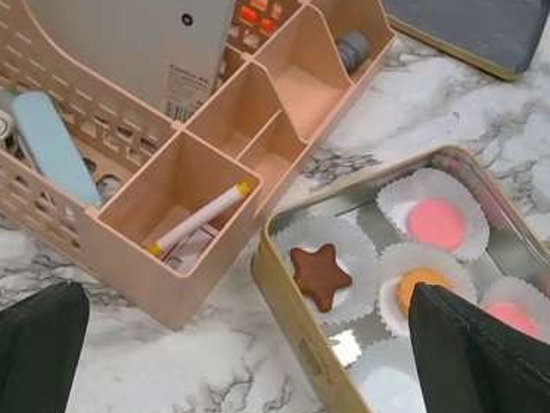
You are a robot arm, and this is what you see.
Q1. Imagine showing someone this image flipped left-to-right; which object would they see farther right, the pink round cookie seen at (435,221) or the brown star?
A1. the brown star

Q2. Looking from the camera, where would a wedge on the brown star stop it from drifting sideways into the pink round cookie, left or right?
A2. right

